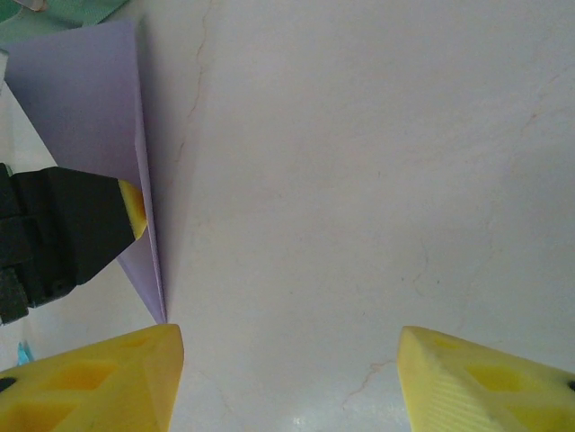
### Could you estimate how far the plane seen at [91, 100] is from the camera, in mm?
259

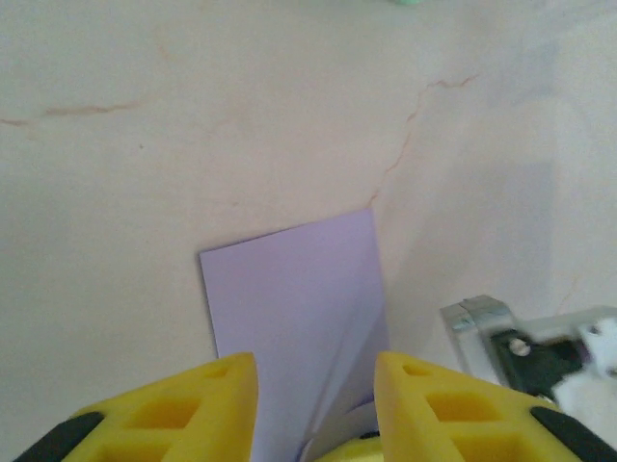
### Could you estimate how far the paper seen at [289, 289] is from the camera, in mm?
170

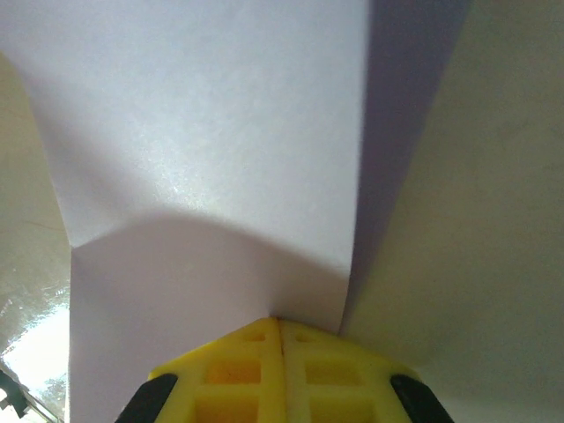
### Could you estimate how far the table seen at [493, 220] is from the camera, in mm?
50

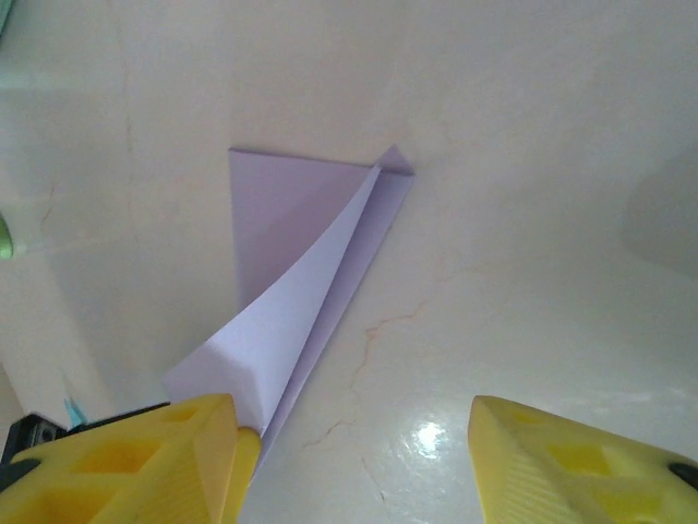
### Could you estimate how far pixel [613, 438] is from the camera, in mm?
71

